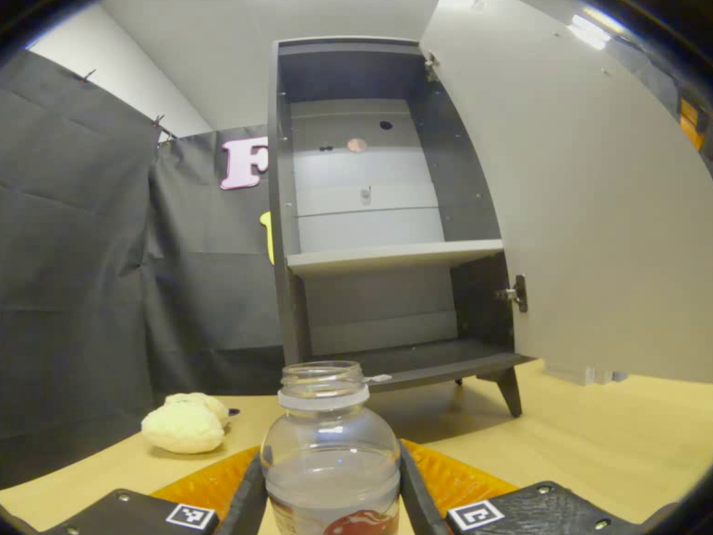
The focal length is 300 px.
Which has the lower depth value, the pale yellow plush toy at [183, 423] or the cabinet at [381, 225]?
That would be the pale yellow plush toy.
If you stretched a string from the pale yellow plush toy at [183, 423] straight to the bottle at [332, 478], how long would it be, in m? Roughly is fine.
The distance is about 0.15 m.
Length of the straight line joining the cabinet at [381, 225] and the spot at [499, 188], in m? Roughly is fine.
Close to 0.13 m.
Is the bottle at [332, 478] at a shallower depth than the spot at [490, 129]? (Y/N)
Y
